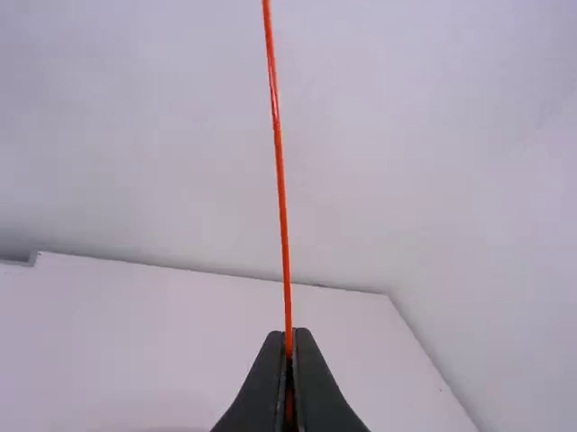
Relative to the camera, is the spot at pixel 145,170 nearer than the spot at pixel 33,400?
no
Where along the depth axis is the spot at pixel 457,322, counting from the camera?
31.3 inches
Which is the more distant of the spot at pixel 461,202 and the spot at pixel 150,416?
the spot at pixel 461,202
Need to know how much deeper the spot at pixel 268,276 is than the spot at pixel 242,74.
10.7 inches
